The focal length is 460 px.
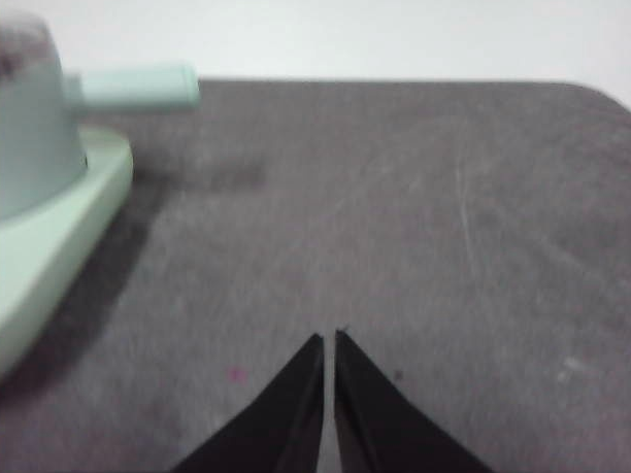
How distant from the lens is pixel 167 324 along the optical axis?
289 millimetres

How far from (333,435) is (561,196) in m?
0.326

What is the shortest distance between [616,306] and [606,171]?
22.0 centimetres

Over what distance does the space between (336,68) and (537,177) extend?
353 mm

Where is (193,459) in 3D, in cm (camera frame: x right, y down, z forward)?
(-1.9, 3.4, 7.1)

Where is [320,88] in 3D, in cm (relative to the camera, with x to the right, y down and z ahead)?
(0.7, -21.2, 66.3)

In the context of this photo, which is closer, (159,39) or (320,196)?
(320,196)

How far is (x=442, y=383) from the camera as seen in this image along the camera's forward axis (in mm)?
257

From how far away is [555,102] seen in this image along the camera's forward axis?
2.092 ft

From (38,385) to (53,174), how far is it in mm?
127

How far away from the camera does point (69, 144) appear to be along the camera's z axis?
0.308 meters

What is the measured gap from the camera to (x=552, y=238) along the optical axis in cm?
37.3

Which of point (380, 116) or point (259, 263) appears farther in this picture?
point (380, 116)

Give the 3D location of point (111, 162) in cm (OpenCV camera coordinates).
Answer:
(-14.7, -5.4, 34.2)

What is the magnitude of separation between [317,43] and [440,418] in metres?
0.569

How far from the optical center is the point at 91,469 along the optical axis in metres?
0.214

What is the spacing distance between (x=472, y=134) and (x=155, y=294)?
1.316 ft

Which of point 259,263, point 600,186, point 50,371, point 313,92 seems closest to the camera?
point 50,371

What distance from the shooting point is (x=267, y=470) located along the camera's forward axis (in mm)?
68

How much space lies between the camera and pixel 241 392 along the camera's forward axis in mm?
250

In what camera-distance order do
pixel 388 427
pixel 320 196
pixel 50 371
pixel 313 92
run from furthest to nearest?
pixel 313 92
pixel 320 196
pixel 50 371
pixel 388 427

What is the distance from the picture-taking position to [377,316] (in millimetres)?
297

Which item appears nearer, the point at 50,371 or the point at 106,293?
the point at 50,371
